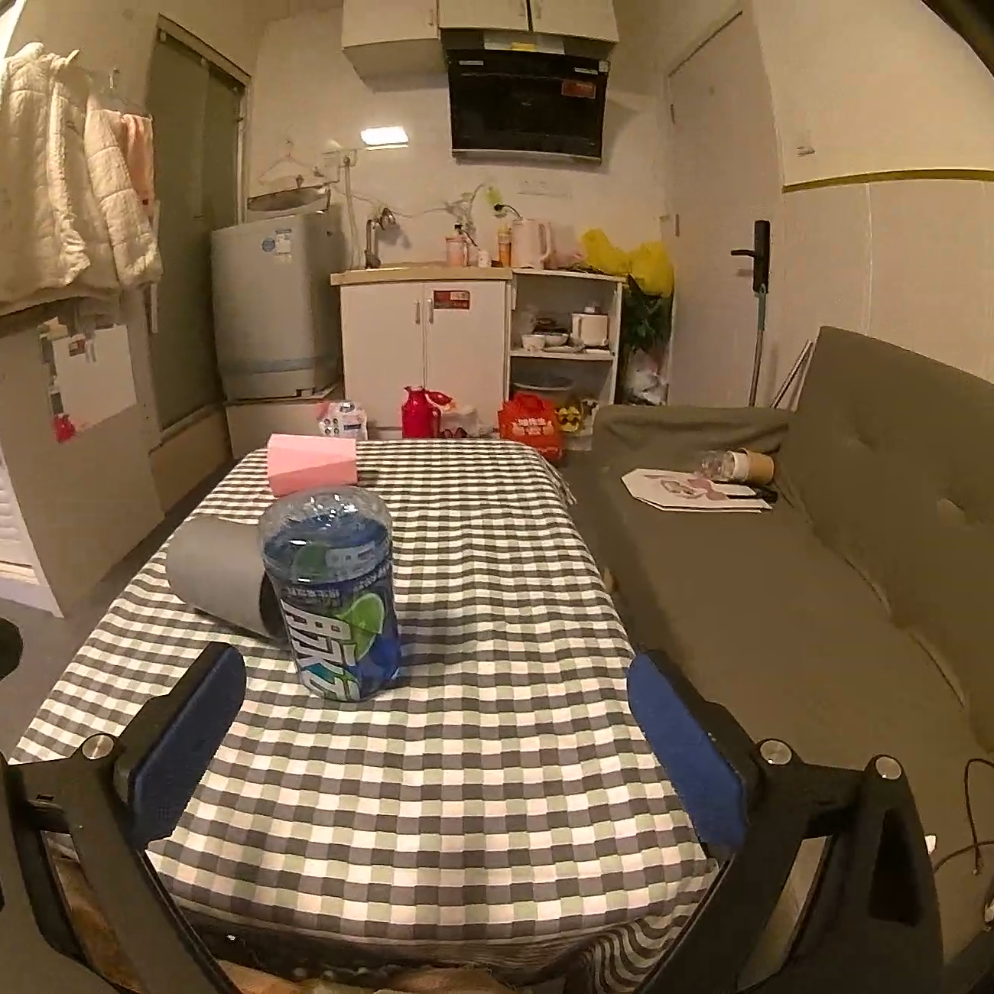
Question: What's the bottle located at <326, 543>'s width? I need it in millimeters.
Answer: ~59 millimeters

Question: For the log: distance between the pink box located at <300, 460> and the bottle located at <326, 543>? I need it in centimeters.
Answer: ~27.6 centimeters

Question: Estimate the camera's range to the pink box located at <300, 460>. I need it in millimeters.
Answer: ~475 millimeters

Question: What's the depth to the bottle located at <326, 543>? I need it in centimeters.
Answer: ~22.3 centimeters

